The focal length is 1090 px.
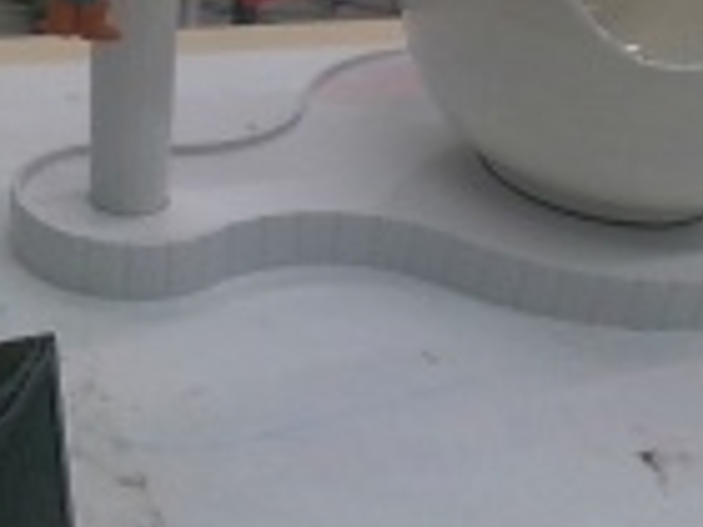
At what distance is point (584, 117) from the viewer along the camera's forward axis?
0.274m

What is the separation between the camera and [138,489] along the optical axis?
0.206 m

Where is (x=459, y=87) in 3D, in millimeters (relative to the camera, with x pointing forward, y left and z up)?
(294, -28, 46)

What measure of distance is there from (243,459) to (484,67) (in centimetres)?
12.2

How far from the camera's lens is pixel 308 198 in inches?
11.58

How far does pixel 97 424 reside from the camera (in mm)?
222

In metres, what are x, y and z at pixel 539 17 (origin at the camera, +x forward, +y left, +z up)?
(0.266, -0.045, 0.058)

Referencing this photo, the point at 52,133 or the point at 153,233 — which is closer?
the point at 153,233

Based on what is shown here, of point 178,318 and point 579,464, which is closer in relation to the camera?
point 579,464

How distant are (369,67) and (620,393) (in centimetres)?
17.0

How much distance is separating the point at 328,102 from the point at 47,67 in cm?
10.0

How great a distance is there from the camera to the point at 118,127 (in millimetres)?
262

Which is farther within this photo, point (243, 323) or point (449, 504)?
point (243, 323)

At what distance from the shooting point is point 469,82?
0.289 meters

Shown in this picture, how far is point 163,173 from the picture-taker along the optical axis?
0.273m

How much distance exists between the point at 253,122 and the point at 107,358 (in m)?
0.111

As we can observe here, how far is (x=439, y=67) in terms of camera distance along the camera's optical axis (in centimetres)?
29.7

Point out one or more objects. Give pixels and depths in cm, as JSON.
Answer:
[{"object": "white eggshell bowl", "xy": [645, 2], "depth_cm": 36.7}]
